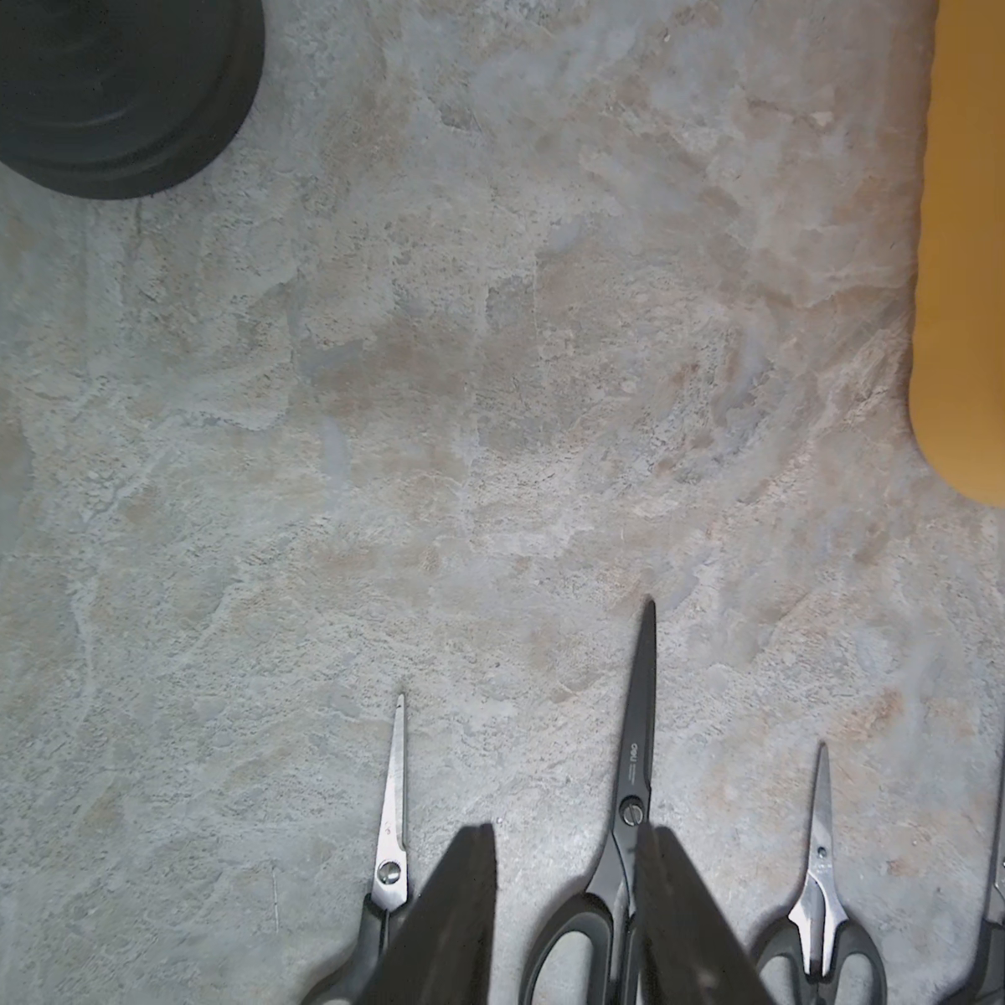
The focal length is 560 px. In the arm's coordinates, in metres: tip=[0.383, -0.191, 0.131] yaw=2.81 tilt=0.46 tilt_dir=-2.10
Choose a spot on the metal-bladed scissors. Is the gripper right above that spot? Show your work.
Metal-bladed scissors: pixel (817, 936)
Going straight down, the gripper lands at: (547, 651)
Error right in the picture: about 0.107 m
Error up in the picture: about -0.108 m
Picture right, in the arm's axes = (cos(yaw), sin(yaw)) = (cos(2.81), sin(2.81)) = (-0.946, 0.326)
Picture up, in the arm's axes = (-sin(yaw), cos(yaw)) = (-0.326, -0.946)
Move = error right * picture right + error up * picture up = 0.107 * (-0.946, 0.326) + (-0.108) * (-0.326, -0.946) = (-0.066, 0.137) m
New position = tip + move = (0.383, -0.191) + (-0.066, 0.137) = (0.317, -0.054) m
Length of the move = sqrt((-0.066)^2 + 0.137^2) = 0.152 m
Lined up (within 0.02 m)? 0.152 >= 0.02, so no
